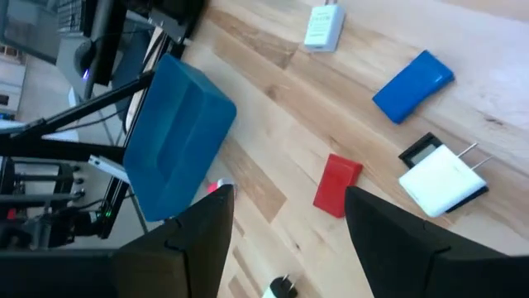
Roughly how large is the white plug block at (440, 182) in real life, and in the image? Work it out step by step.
Real size: about 4.4 cm
Opposite edges: (416, 202), (464, 163)
Size in pixels = sqrt((464 - 416)^2 + (202 - 163)^2) = 62 px
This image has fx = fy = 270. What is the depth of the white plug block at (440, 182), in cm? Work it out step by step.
Distance from the camera = focal length * real size / size in pixels = 270 * 4.4 / 62 = 19.2 cm
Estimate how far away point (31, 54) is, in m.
1.504
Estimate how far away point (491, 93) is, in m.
0.220
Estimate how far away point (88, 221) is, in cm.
71.0
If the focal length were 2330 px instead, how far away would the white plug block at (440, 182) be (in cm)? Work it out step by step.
Distance from the camera = focal length * real size / size in pixels = 2330 * 4.4 / 62 = 165.4 cm
